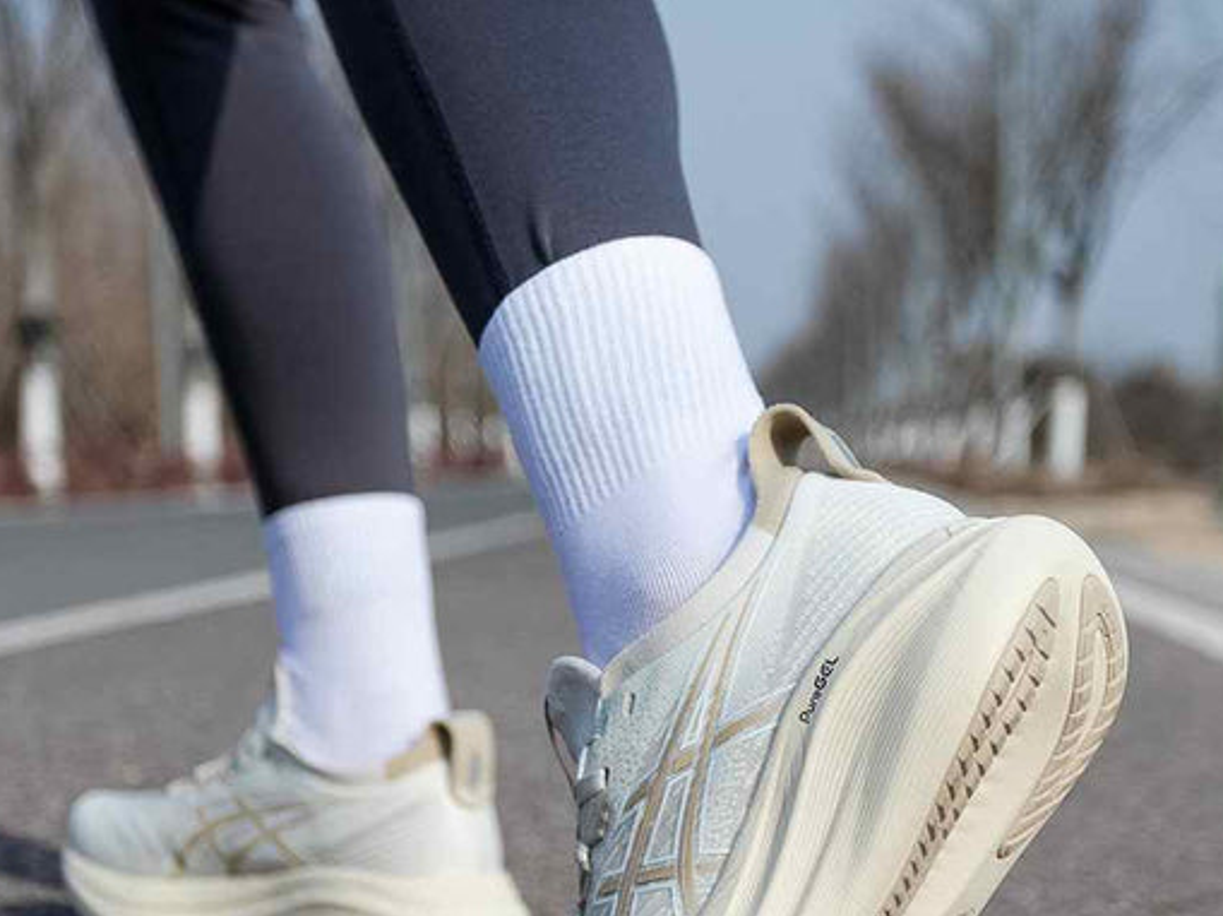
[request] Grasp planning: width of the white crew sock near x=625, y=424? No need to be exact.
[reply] around 8 cm
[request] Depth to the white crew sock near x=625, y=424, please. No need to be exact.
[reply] around 104 cm
